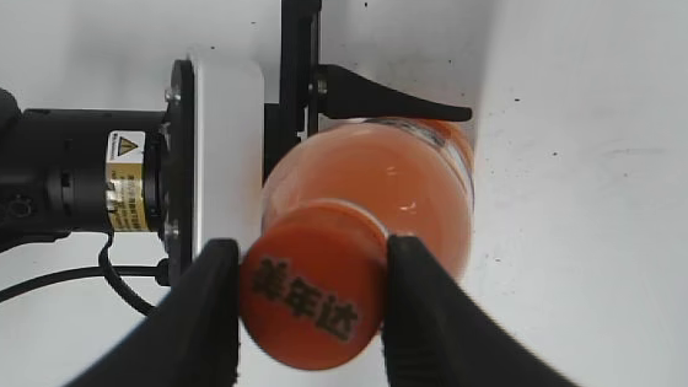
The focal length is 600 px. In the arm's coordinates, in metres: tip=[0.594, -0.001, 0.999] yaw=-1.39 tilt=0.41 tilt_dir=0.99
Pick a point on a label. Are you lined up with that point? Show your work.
Label: pixel (125, 205)
Going straight down, the gripper lands at: (315, 282)
Gap right in the image ~ -0.114 m
Gap up in the image ~ -0.015 m, ignoring height (the point only appears above the landing spot because of the viewpoint)
Image right, in the arm's axes = (cos(yaw), sin(yaw)) = (cos(-1.39), sin(-1.39)) = (0.180, -0.984)
Image up, in the arm's axes = (-sin(yaw), cos(yaw)) = (0.984, 0.180)
Move = gap right * image right + gap up * image up = -0.114 * (0.180, -0.984) + (-0.015) * (0.984, 0.180) = (-0.035, 0.109) m
New position = tip + move = (0.594, -0.001) + (-0.035, 0.109) = (0.559, 0.108) m
Length of the move = sqrt((-0.035)**2 + 0.109**2) = 0.114 m
Lined up (within 0.02 m)? 0.114 >= 0.02, so no
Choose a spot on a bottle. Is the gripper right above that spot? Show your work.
Bottle: pixel (365, 181)
Going straight down, the gripper lands at: (315, 282)
Gap right in the image ~ 0.003 m
Gap up in the image ~ 0.015 m
Image right, in the arm's axes = (cos(yaw), sin(yaw)) = (cos(-1.39), sin(-1.39)) = (0.180, -0.984)
Image up, in the arm's axes = (-sin(yaw), cos(yaw)) = (0.984, 0.180)
Move = gap right * image right + gap up * image up = 0.003 * (0.180, -0.984) + 0.015 * (0.984, 0.180) = (0.015, 0.000) m
New position = tip + move = (0.594, -0.001) + (0.015, 0.000) = (0.609, -0.001) m
Length of the move = sqrt(0.015**2 + 0.000**2) = 0.015 m
Lined up (within 0.02 m)? 0.015 < 0.02, so yes
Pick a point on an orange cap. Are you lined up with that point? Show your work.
Orange cap: pixel (313, 273)
Going straight down, the gripper lands at: (315, 282)
Gap right in the image ~ 0.002 m
Gap up in the image ~ 0.006 m
Image right, in the arm's axes = (cos(yaw), sin(yaw)) = (cos(-1.39), sin(-1.39)) = (0.180, -0.984)
Image up, in the arm's axes = (-sin(yaw), cos(yaw)) = (0.984, 0.180)
Move = gap right * image right + gap up * image up = 0.002 * (0.180, -0.984) + 0.006 * (0.984, 0.180) = (0.006, -0.001) m
New position = tip + move = (0.594, -0.001) + (0.006, -0.001) = (0.600, -0.002) m
Length of the move = sqrt(0.006**2 + (-0.001)**2) = 0.006 m
Lined up (within 0.02 m)? 0.006 < 0.02, so yes
